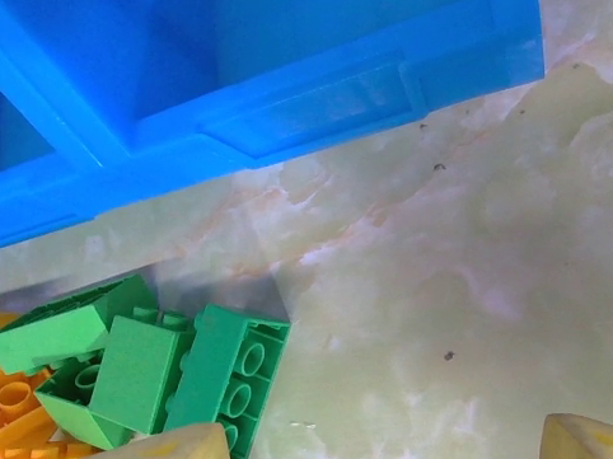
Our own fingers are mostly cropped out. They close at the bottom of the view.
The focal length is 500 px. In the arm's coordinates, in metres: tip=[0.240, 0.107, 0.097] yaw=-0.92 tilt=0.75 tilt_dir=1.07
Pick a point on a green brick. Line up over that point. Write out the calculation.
Green brick: at (232, 361)
Spot straight below the gripper: (473, 408)
Error right in the image ≈ -0.077 m
Error up in the image ≈ 0.018 m
Image right, in the arm's axes = (cos(yaw), sin(yaw)) = (cos(-0.92), sin(-0.92)) = (0.606, -0.796)
Image up, in the arm's axes = (-sin(yaw), cos(yaw)) = (0.796, 0.606)
Move = error right * image right + error up * image up = -0.077 * (0.606, -0.796) + 0.018 * (0.796, 0.606) = (-0.032, 0.072) m
Target = tip + move = (0.240, 0.107) + (-0.032, 0.072) = (0.208, 0.179) m
Length of the move = sqrt((-0.032)^2 + 0.072^2) = 0.079 m
Lined up to begin with (within 0.02 m)? 0.079 >= 0.02, so no
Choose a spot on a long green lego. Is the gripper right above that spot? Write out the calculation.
Long green lego: at (146, 346)
Spot straight below the gripper: (473, 408)
Error right in the image ≈ -0.115 m
Error up in the image ≈ 0.024 m
Image right, in the arm's axes = (cos(yaw), sin(yaw)) = (cos(-0.92), sin(-0.92)) = (0.606, -0.796)
Image up, in the arm's axes = (-sin(yaw), cos(yaw)) = (0.796, 0.606)
Move = error right * image right + error up * image up = -0.115 * (0.606, -0.796) + 0.024 * (0.796, 0.606) = (-0.051, 0.106) m
Target = tip + move = (0.240, 0.107) + (-0.051, 0.106) = (0.189, 0.213) m
Length of the move = sqrt((-0.051)^2 + 0.106^2) = 0.118 m
Lined up (within 0.02 m)? 0.118 >= 0.02, so no
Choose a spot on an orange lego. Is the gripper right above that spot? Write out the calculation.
Orange lego: at (3, 403)
Spot straight below the gripper: (473, 408)
Error right in the image ≈ -0.208 m
Error up in the image ≈ 0.003 m
Image right, in the arm's axes = (cos(yaw), sin(yaw)) = (cos(-0.92), sin(-0.92)) = (0.606, -0.796)
Image up, in the arm's axes = (-sin(yaw), cos(yaw)) = (0.796, 0.606)
Move = error right * image right + error up * image up = -0.208 * (0.606, -0.796) + 0.003 * (0.796, 0.606) = (-0.124, 0.167) m
Target = tip + move = (0.240, 0.107) + (-0.124, 0.167) = (0.116, 0.274) m
Length of the move = sqrt((-0.124)^2 + 0.167^2) = 0.208 m
Lined up (within 0.02 m)? 0.208 >= 0.02, so no
